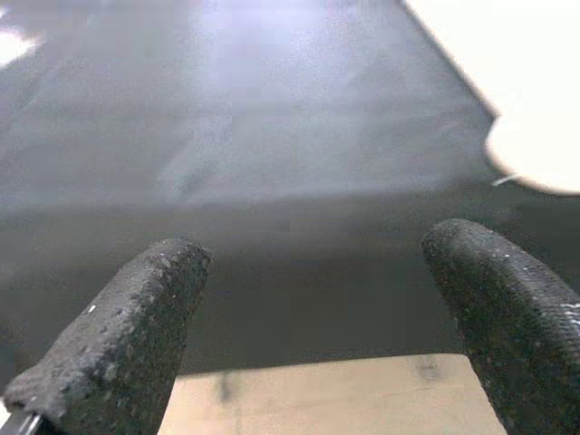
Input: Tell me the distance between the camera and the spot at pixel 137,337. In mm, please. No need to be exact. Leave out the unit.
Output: 62
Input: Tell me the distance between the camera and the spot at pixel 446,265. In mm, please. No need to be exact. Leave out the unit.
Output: 90
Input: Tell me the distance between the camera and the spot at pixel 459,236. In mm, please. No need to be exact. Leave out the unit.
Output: 87
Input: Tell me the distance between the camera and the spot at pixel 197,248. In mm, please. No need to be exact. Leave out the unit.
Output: 95
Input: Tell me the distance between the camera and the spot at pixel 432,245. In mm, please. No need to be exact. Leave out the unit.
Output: 97
